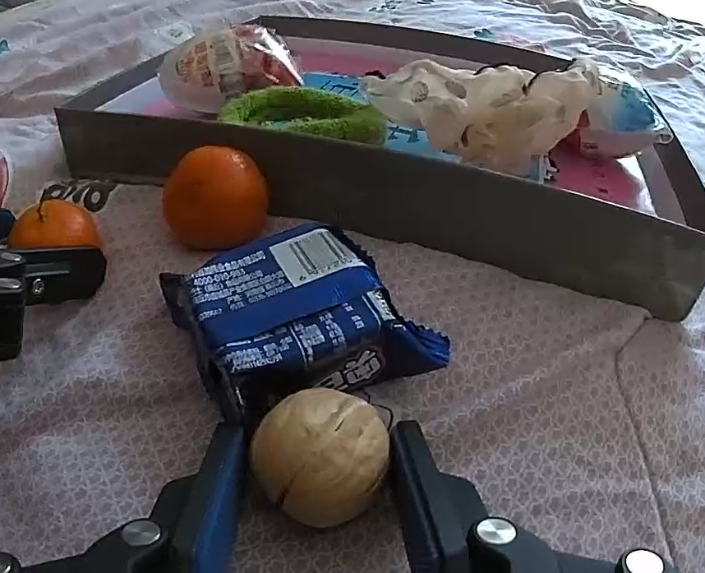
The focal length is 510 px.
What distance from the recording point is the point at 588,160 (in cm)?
24.4

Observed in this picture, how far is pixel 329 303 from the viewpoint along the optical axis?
133 millimetres

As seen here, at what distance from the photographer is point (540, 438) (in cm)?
12.9

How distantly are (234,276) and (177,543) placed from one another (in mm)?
86

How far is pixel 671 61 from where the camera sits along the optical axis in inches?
18.08

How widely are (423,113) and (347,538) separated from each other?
0.151 metres

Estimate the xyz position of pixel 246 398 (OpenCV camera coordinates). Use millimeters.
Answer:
(-26, 27, 120)

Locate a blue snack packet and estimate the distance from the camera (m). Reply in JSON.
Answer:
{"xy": [292, 307], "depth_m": 0.133}

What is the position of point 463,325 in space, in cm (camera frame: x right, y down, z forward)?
(3.5, 1.2, 15.7)

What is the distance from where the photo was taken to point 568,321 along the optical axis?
0.523 ft

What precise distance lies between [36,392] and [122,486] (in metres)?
0.046

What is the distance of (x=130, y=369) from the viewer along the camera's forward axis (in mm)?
142

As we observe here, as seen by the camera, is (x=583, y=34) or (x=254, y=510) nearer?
(x=254, y=510)

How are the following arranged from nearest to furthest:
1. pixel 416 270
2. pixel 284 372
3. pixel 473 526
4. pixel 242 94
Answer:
pixel 473 526 → pixel 284 372 → pixel 416 270 → pixel 242 94

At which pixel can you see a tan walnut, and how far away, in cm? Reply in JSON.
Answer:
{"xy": [320, 455], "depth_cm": 10.2}

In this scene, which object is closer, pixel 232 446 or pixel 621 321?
pixel 232 446

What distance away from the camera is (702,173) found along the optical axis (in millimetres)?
269

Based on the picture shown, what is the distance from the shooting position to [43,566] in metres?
0.062

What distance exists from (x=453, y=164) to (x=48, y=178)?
18.8 centimetres
